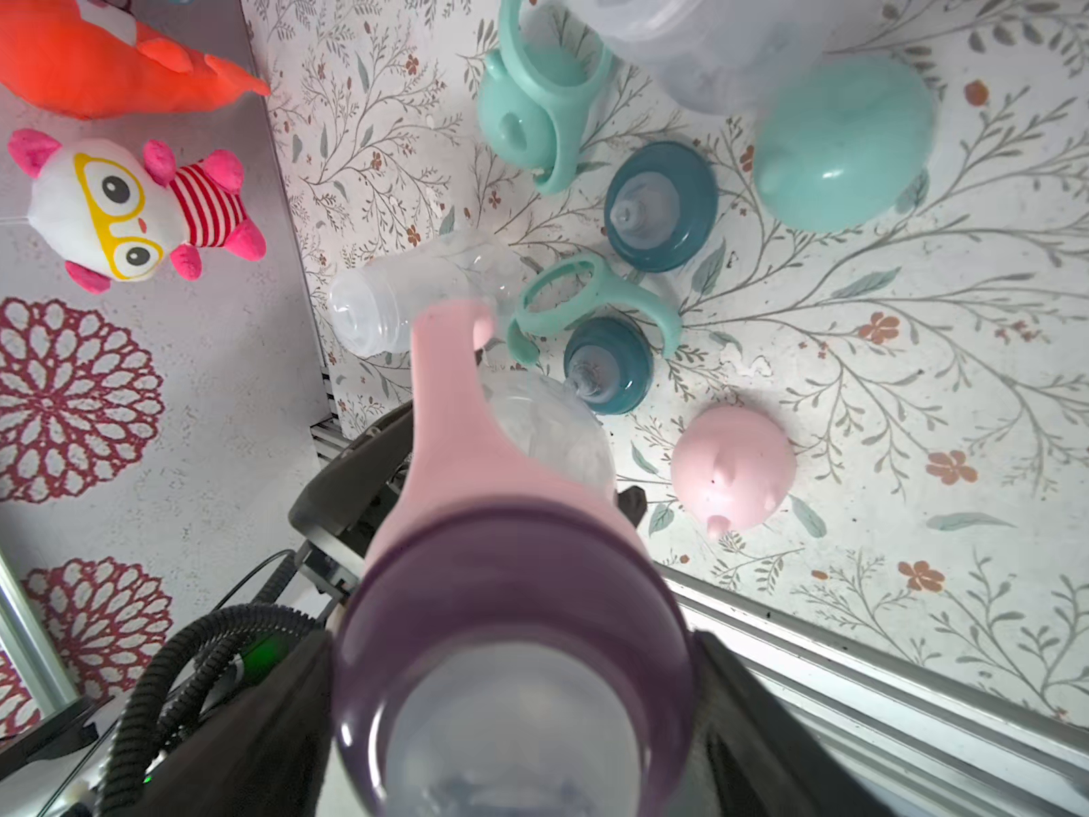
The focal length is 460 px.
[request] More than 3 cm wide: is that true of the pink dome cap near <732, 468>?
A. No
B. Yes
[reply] B. Yes
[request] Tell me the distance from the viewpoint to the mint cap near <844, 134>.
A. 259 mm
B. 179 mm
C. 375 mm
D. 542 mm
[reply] B. 179 mm
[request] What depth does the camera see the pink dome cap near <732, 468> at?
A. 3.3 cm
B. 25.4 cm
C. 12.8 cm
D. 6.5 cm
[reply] B. 25.4 cm
